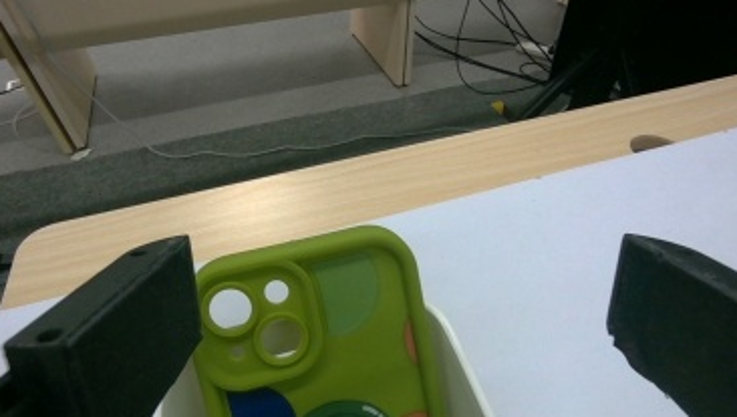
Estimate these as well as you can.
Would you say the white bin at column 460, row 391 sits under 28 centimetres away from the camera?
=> yes
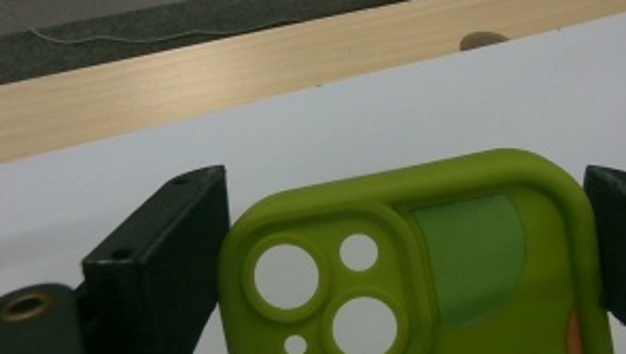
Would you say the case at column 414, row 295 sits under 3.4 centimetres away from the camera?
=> no
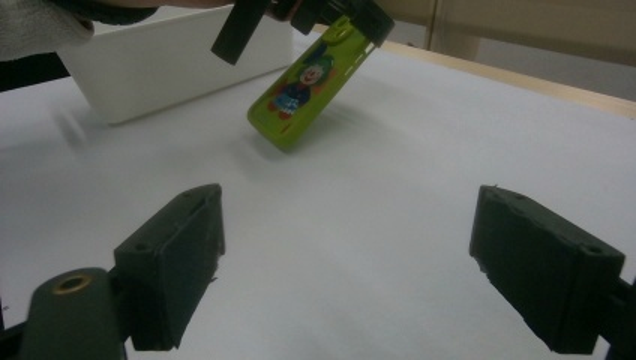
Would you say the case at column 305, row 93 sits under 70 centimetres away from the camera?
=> yes
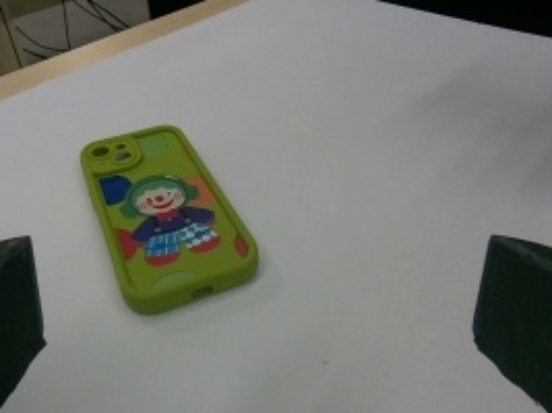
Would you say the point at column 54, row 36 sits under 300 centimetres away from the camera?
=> yes
